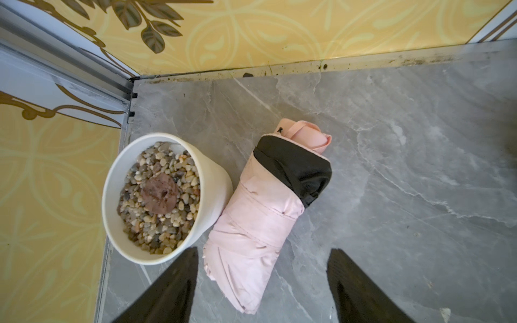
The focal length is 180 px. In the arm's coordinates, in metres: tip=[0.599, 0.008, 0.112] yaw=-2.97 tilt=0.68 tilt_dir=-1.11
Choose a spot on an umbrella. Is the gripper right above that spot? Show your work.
Umbrella: at (260, 213)
Going straight down, the gripper lands at: (276, 233)
Error right in the image ≈ -0.011 m
Error up in the image ≈ 0.016 m
Image right, in the arm's axes = (cos(yaw), sin(yaw)) = (cos(-2.97), sin(-2.97)) = (-0.985, -0.171)
Image up, in the arm's axes = (-sin(yaw), cos(yaw)) = (0.171, -0.985)
Move = error right × image right + error up × image up = -0.011 × (-0.985, -0.171) + 0.016 × (0.171, -0.985) = (0.014, -0.014) m
Goal = tip + move = (0.599, 0.008) + (0.014, -0.014) = (0.613, -0.006) m
Length of the move = √(0.014² + (-0.014)²) = 0.01980 m
Lined up (within 0.02 m)? 0.01980 < 0.02, so yes
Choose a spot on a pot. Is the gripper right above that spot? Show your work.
Pot: at (217, 179)
Going straight down, the gripper lands at: (276, 233)
Error right in the image ≈ -0.048 m
Error up in the image ≈ 0.043 m
Image right, in the arm's axes = (cos(yaw), sin(yaw)) = (cos(-2.97), sin(-2.97)) = (-0.985, -0.171)
Image up, in the arm's axes = (-sin(yaw), cos(yaw)) = (0.171, -0.985)
Move = error right × image right + error up × image up = -0.048 × (-0.985, -0.171) + 0.043 × (0.171, -0.985) = (0.055, -0.034) m
Goal = tip + move = (0.599, 0.008) + (0.055, -0.034) = (0.654, -0.026) m
Length of the move = √(0.055² + (-0.034)²) = 0.065 m
Lined up (within 0.02 m)? 0.065 ≥ 0.02, so no
